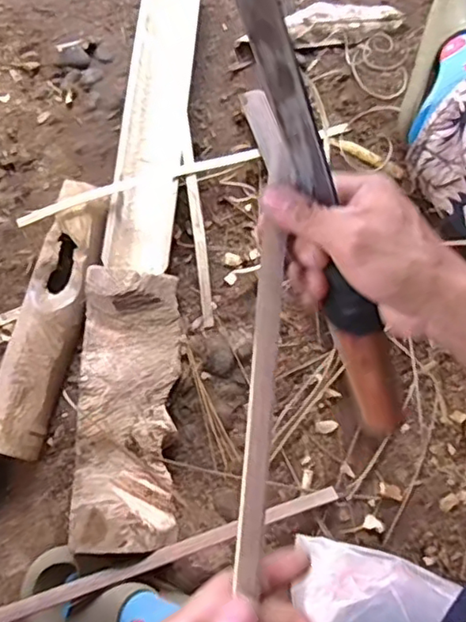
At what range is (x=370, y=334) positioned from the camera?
1.259 feet

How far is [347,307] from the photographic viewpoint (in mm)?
376

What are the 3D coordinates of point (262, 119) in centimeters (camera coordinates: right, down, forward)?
(3.7, -24.7, 77.5)

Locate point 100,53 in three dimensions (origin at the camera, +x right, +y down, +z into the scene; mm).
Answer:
(-178, -349, 805)

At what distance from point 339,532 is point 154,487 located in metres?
0.204

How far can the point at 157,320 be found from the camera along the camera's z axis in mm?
687

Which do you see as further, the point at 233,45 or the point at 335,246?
the point at 233,45

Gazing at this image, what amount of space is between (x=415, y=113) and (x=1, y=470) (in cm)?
64.1

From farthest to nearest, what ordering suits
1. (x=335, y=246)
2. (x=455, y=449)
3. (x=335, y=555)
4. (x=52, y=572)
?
1. (x=455, y=449)
2. (x=52, y=572)
3. (x=335, y=555)
4. (x=335, y=246)

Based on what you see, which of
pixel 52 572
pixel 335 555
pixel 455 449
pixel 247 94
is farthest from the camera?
pixel 247 94

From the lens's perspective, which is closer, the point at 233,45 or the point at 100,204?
the point at 100,204

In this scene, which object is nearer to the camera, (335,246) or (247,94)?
(335,246)

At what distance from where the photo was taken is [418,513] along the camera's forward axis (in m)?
0.695

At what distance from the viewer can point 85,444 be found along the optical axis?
651mm

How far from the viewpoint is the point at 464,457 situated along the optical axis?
70.7 cm

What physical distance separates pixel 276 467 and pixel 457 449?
204 mm

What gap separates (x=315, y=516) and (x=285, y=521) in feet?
0.109

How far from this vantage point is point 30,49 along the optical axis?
80.4 cm

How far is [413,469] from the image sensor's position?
706mm

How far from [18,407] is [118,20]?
53.1 cm

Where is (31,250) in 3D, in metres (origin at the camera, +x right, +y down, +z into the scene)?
(-0.247, -0.076, 0.743)

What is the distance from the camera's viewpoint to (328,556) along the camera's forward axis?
1.899 ft

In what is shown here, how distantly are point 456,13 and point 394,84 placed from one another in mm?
108
